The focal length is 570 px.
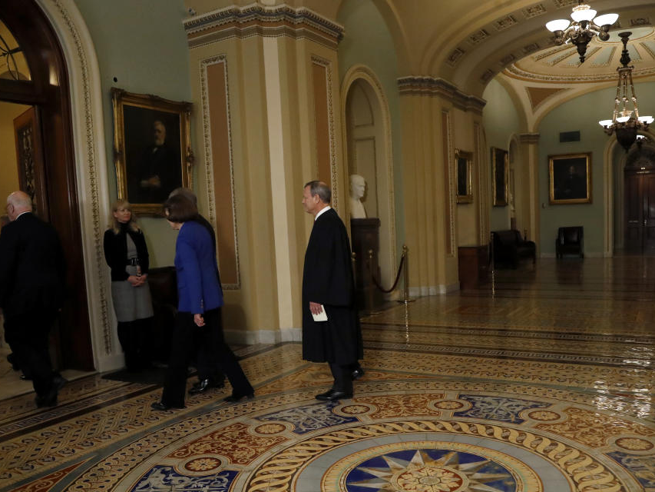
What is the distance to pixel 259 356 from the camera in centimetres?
574

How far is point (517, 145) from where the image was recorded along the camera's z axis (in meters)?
16.8

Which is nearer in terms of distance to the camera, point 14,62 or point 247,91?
point 14,62

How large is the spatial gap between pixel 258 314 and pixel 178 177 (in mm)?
1790

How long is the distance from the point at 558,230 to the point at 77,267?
48.3 feet

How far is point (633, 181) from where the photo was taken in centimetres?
1813

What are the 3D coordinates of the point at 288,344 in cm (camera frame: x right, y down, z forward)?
(-43, 110, 628)

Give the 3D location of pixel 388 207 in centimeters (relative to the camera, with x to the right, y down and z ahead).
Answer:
(102, -64, 953)

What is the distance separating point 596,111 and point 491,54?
7.16m

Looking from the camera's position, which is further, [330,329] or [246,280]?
[246,280]

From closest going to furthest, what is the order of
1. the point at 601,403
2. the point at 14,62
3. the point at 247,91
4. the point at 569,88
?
the point at 601,403, the point at 14,62, the point at 247,91, the point at 569,88

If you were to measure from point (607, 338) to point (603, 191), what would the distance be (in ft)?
39.0

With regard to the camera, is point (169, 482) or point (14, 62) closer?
point (169, 482)

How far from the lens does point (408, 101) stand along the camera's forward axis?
31.5 feet

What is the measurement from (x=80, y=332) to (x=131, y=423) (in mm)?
1890

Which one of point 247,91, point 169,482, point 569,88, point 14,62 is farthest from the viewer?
point 569,88

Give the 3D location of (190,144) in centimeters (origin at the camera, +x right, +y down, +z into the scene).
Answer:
(-158, -117, 652)

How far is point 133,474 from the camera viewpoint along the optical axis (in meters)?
3.06

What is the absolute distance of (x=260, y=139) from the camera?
246 inches

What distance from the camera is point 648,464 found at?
115 inches

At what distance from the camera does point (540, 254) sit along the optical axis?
17216 millimetres

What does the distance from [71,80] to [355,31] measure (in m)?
4.86

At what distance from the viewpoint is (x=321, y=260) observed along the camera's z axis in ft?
12.8
